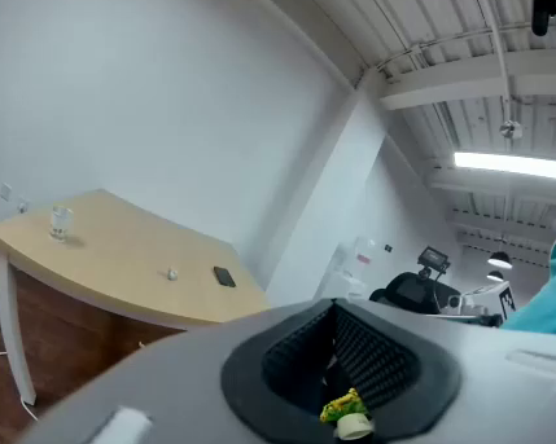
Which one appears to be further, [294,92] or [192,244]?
[294,92]

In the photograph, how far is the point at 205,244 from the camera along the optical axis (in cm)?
121.3

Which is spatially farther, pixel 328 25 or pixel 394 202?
pixel 394 202

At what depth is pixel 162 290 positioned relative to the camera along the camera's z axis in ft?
1.872

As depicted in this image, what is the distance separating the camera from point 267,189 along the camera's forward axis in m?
1.544

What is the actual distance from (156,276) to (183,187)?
0.834 m

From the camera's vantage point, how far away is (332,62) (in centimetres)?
133.5

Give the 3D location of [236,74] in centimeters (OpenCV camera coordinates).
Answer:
(-34.3, -103.8, 121.0)

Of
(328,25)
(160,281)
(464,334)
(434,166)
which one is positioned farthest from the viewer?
(434,166)

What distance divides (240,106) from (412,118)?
1.940 m

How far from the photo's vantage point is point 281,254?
4.788 ft

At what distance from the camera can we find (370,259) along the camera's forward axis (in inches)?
67.63

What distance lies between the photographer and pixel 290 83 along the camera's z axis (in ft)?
4.499

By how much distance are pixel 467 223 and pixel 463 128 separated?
250.6cm

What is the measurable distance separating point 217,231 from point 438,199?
3679mm

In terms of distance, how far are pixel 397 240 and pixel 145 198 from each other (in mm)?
2891

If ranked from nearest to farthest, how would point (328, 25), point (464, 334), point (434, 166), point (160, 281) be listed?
point (464, 334), point (160, 281), point (328, 25), point (434, 166)

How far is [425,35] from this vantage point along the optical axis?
2.821 feet

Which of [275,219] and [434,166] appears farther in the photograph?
[434,166]

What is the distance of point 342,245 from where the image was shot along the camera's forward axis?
203.6 centimetres

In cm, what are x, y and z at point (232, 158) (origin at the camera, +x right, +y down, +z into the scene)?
(-33.4, -44.8, 138.3)

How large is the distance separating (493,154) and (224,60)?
2.228 metres

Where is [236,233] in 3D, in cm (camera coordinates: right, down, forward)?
(-31.8, 9.0, 153.1)
